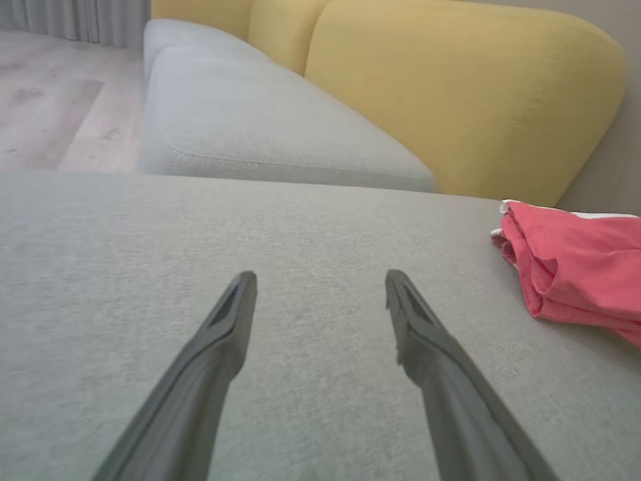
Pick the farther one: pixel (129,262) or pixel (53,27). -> pixel (53,27)
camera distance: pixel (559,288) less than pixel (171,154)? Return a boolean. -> true
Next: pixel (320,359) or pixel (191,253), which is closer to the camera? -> pixel (320,359)
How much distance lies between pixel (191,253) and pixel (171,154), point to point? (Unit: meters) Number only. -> 0.333
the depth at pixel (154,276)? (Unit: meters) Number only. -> 0.184
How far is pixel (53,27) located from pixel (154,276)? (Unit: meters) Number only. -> 3.614
